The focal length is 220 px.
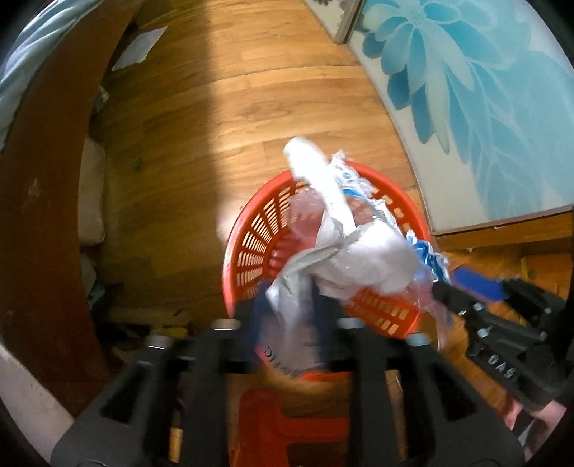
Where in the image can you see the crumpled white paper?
[359,259]

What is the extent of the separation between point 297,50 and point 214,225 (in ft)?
2.084

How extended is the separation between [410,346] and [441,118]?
1.741 feet

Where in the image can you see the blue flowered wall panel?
(466,108)

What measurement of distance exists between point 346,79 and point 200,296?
0.746 meters

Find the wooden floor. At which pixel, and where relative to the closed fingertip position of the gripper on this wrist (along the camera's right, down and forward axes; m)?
(251, 90), offset (-0.101, -0.433, 0.401)

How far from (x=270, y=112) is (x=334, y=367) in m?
0.589

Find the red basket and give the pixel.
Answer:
[251, 252]

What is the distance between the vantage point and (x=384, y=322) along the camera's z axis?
0.973 feet

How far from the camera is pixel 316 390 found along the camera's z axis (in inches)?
18.17

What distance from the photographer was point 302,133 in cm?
52.8

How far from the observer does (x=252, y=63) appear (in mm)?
544

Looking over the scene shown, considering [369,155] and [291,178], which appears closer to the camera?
[291,178]

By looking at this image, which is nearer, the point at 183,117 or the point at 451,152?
the point at 451,152

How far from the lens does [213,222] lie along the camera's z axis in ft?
1.599

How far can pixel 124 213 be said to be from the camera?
46.8 centimetres

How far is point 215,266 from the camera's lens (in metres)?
0.478

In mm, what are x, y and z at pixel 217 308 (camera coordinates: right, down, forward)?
(-159, 178, 468)

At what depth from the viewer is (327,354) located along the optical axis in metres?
0.070

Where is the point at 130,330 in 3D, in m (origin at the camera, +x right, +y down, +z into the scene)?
(-0.409, 0.260, 0.426)

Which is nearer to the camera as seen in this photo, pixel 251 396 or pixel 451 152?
pixel 451 152
